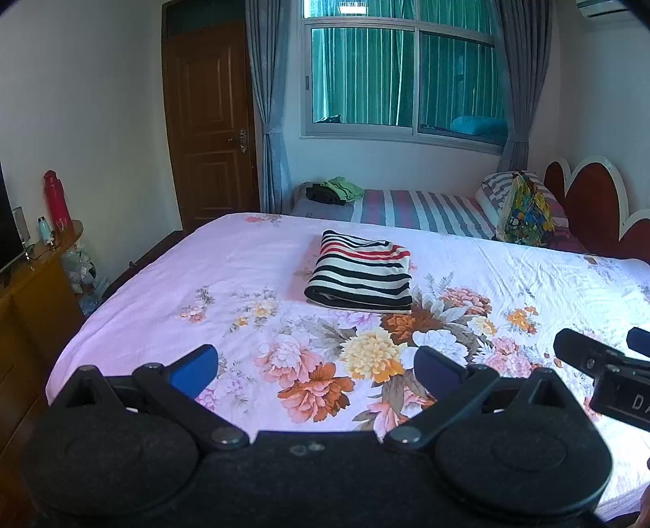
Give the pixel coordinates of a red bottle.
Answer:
(57,201)

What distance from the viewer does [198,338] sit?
0.512 m

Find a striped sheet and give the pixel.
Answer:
(423, 209)

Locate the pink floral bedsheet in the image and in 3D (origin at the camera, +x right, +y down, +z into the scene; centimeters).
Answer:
[163,293], at (-34.6, 3.7, 61.9)

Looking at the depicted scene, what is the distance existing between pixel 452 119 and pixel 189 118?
213.1 centimetres

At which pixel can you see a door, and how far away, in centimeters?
(207, 122), 213.0 centimeters

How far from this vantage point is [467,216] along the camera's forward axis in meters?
1.772

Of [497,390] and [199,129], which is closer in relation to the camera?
[497,390]

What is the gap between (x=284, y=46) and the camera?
5.605 ft

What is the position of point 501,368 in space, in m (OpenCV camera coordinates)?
(0.323, 0.160, 0.444)

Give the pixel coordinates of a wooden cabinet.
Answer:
(29, 309)

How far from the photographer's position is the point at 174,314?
1.848ft

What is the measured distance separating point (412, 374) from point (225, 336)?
1.075ft

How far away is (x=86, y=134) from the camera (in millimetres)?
1441

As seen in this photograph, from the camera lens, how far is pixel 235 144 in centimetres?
220.1

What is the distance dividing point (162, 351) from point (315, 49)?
7.631 ft

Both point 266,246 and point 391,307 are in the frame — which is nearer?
point 391,307

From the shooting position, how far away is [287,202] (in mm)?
2260

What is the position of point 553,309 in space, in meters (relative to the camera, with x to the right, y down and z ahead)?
(0.573, 0.079, 0.568)

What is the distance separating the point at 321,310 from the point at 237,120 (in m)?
2.074

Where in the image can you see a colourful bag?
[526,215]

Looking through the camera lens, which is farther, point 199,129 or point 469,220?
point 199,129

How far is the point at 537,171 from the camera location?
6.021 ft
